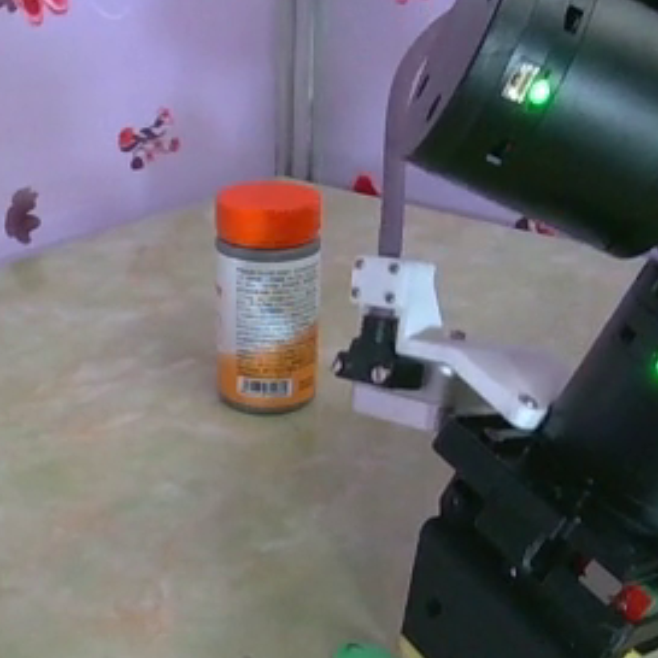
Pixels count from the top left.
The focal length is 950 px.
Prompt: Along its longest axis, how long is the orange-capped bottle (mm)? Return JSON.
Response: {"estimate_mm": 116}

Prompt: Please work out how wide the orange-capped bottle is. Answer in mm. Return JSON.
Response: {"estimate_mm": 50}

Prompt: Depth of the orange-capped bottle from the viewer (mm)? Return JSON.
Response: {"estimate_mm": 443}

